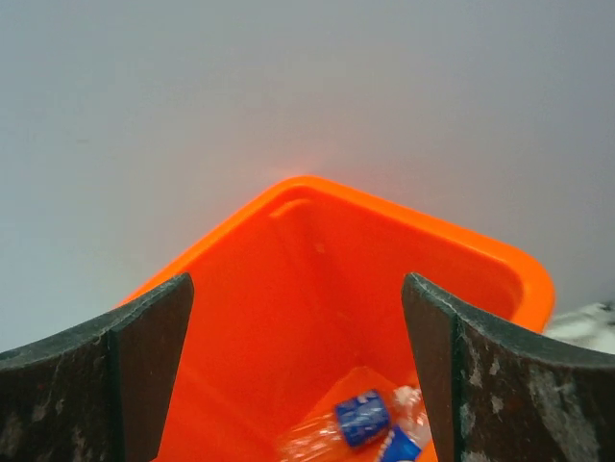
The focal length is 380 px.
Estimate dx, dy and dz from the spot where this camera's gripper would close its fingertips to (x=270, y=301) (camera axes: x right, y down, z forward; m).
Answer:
(-0.043, 0.064, 0.314)

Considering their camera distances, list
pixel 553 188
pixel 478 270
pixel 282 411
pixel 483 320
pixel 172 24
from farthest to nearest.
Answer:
pixel 282 411 > pixel 553 188 > pixel 172 24 > pixel 478 270 > pixel 483 320

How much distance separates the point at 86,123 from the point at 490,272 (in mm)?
400

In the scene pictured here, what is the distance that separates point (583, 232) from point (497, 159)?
0.645 ft

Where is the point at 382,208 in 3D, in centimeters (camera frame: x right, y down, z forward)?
(6.8, -2.4, 35.5)

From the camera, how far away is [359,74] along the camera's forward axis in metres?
0.366

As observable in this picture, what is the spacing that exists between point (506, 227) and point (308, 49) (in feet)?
1.142

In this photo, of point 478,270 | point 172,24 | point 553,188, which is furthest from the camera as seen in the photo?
point 553,188

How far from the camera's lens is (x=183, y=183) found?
0.434 metres

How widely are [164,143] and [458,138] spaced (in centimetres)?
31.9

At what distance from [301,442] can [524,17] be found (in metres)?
0.558

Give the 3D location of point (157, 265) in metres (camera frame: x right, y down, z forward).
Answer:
(-0.209, 0.043, 0.512)

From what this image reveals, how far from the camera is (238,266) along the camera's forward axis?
16.49 inches

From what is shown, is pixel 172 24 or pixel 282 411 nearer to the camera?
pixel 172 24

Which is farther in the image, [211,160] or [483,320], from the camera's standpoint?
[211,160]

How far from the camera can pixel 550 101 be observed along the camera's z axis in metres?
0.390

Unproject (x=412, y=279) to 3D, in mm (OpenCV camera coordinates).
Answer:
(37, 17, 137)

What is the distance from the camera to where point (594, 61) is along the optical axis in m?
0.370

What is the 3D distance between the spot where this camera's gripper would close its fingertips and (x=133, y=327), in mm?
64

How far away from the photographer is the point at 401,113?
39.3cm

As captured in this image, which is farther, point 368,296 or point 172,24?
point 368,296

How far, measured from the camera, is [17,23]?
1.030 feet

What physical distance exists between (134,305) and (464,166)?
41.2 centimetres

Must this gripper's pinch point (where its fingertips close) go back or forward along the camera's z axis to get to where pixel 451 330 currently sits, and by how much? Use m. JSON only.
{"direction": "back", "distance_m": 0.052}

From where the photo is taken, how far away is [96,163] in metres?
0.408

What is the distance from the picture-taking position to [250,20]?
328mm

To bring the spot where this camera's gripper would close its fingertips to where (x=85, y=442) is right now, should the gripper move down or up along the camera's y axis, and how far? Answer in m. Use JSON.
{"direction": "down", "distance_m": 0.025}
